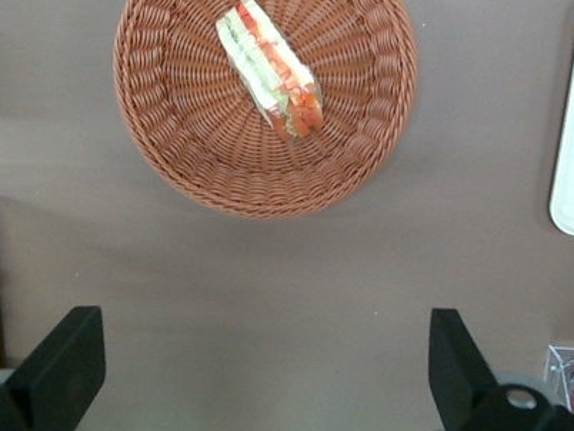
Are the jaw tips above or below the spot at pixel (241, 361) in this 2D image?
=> Above
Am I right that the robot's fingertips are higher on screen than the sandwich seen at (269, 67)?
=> No
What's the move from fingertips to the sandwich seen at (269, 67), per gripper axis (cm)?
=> Left 2.3 cm, up 6.0 cm and forward 32.9 cm
